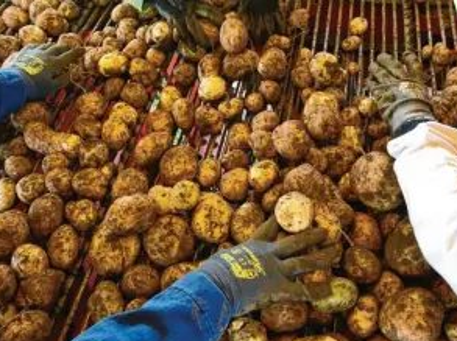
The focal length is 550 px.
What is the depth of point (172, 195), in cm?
88.8
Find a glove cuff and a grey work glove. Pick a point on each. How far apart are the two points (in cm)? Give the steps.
Glove cuff: at (222, 281), depth ~ 75.0 cm
Grey work glove: at (269, 268), depth ~ 78.1 cm
Offset in the image plane ~ 6.5 cm
Depth offset = 78.1 - 75.0 = 3.1 cm
Straight-line distance = sqrt(offset in the image plane**2 + depth offset**2) = sqrt(6.5**2 + 3.1**2) = 7.2 cm
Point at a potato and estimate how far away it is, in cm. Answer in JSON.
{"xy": [412, 318], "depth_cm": 74.2}
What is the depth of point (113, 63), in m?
1.09
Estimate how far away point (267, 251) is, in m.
0.80
